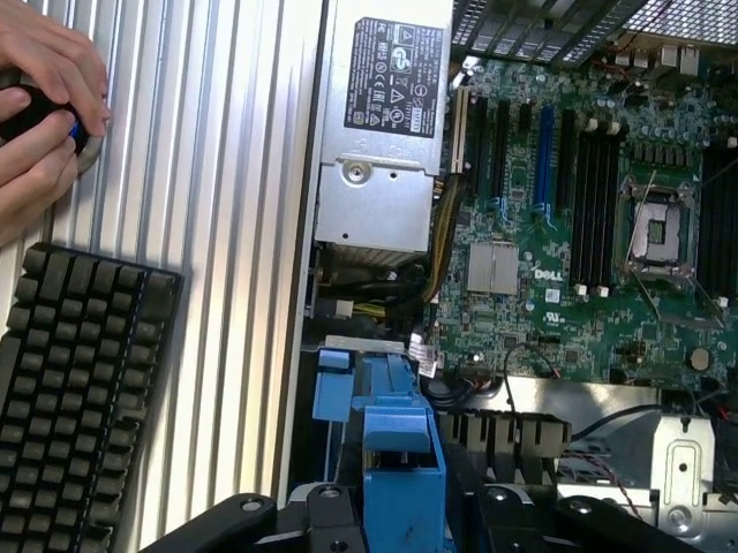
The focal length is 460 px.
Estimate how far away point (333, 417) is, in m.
0.249
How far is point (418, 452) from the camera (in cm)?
13.2
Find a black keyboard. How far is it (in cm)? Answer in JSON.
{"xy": [83, 342], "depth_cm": 35.6}
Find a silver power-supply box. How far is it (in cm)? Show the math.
Pixel: (383, 131)
Opposite edges: (324, 127), (442, 134)
Size in pixels = √((442 − 324)² + (134 − 127)²) = 118 px
Real size ≈ 6.5 cm
Distance from the camera = focal length × real size ÷ size in pixels = 460 × 6.5 ÷ 118 = 25.3 cm
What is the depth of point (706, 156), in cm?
41.8
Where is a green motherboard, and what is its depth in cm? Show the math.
Pixel: (647, 328)
Opposite edges: (582, 381), (601, 69)
Size in pixels = √((601 − 582)² + (381 − 69)²) = 313 px
Real size ≈ 28.5 cm
Distance from the camera = focal length × real size ÷ size in pixels = 460 × 28.5 ÷ 313 = 41.9 cm
